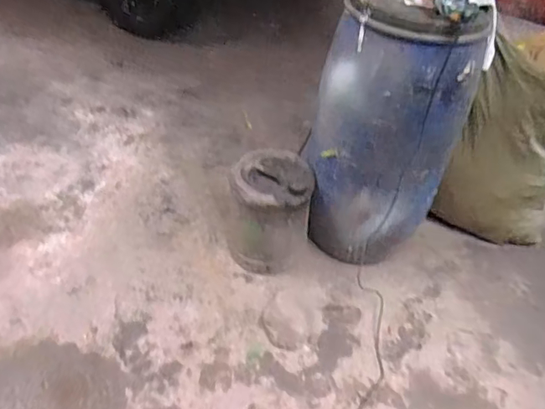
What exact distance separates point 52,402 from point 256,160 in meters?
0.986

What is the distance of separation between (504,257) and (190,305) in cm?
126.8

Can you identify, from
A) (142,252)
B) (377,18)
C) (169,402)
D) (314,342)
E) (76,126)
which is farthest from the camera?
(76,126)

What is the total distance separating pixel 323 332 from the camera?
1.661 metres

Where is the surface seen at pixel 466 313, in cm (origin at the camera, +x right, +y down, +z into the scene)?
(70.9, 40.0, 177.8)

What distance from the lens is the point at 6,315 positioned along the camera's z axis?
1611 millimetres

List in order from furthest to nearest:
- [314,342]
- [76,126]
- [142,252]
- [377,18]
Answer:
[76,126], [142,252], [314,342], [377,18]

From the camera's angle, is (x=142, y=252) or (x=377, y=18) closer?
(x=377, y=18)

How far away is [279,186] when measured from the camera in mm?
1673

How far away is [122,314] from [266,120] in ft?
4.110

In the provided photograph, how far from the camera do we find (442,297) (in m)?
1.813

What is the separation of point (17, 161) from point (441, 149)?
6.108 feet

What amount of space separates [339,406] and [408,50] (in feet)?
3.455

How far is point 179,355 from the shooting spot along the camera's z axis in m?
1.571

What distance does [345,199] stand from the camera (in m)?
1.660

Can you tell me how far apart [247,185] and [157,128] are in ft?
3.471

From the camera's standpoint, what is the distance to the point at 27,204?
2.032m

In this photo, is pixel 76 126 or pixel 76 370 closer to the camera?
pixel 76 370

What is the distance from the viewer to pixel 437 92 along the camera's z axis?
1.311 meters

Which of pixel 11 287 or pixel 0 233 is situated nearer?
pixel 11 287

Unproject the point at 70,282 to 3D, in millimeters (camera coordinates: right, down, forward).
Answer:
(-725, 282, 1750)

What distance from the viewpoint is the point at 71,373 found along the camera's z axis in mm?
1475

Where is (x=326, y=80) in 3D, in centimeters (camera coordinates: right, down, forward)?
(16.9, -39.0, 152.4)
